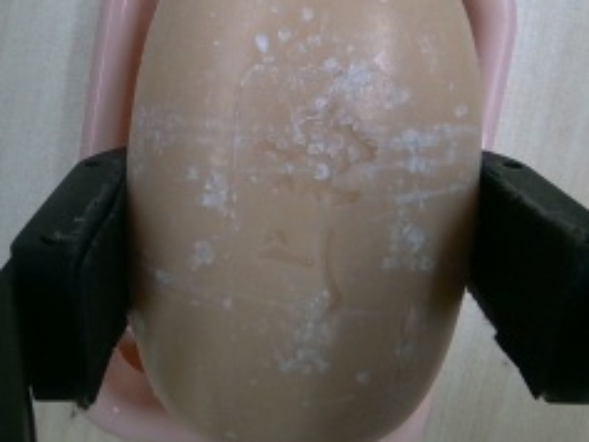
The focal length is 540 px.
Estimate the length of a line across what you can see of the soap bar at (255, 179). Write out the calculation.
Real span ≈ 5.2 cm
Edge pixels: (130, 172), (475, 194)
Span in pixels = √((475 − 130)² + (194 − 172)²) = 346 px
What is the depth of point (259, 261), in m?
0.07
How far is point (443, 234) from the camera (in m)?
0.08
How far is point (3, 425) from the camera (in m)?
0.05
